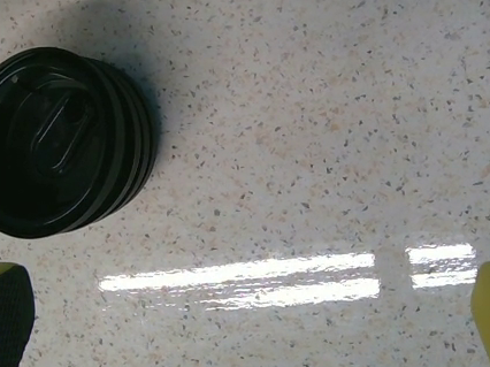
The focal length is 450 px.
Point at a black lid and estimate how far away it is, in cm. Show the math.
Location: (41, 140)
Edges: (43, 48), (43, 236)
Span in the image = 236 - 48 = 188 px
Physical span ≈ 8.8 cm
Distance = focal length × physical span / span in the image = 450 × 8.8 / 188 = 21.1 cm
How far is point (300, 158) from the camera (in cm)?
24.1
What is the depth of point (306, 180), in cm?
24.1
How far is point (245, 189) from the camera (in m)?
0.249
